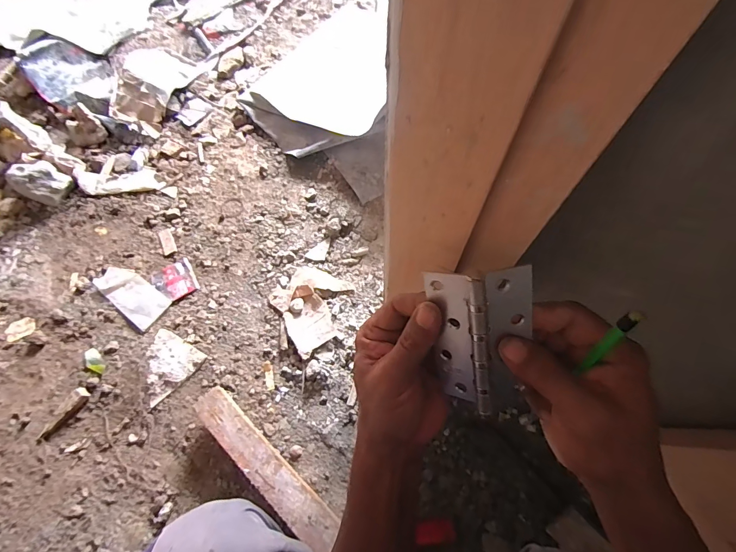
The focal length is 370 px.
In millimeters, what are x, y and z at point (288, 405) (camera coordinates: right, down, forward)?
(-154, 251, 724)

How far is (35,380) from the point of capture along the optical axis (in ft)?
2.547

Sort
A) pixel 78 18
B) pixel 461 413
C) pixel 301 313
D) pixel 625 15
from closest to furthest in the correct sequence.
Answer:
pixel 625 15, pixel 461 413, pixel 301 313, pixel 78 18

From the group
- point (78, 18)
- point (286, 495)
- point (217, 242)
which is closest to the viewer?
point (286, 495)

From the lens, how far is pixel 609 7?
123mm

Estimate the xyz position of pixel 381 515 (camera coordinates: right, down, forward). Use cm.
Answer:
(1.0, 18.3, 28.6)

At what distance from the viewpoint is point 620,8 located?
12.1 centimetres

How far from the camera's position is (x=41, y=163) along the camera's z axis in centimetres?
97.8

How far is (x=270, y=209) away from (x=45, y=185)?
0.592 meters

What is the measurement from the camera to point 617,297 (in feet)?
1.012

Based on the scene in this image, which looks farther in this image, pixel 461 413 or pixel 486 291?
pixel 461 413

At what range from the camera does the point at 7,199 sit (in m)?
0.995

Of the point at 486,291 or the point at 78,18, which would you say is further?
the point at 78,18

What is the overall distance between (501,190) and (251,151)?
3.136 feet

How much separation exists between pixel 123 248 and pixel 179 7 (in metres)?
0.912

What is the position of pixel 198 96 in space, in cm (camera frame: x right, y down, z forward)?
(-51.8, -54.6, 113.9)

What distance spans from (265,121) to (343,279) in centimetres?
53.7

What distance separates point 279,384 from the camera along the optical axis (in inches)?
29.25

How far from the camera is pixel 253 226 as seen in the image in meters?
0.929

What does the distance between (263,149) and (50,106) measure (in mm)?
700

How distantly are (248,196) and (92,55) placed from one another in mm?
797

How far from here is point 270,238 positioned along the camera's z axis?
0.912 m

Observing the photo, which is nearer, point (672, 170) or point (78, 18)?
point (672, 170)
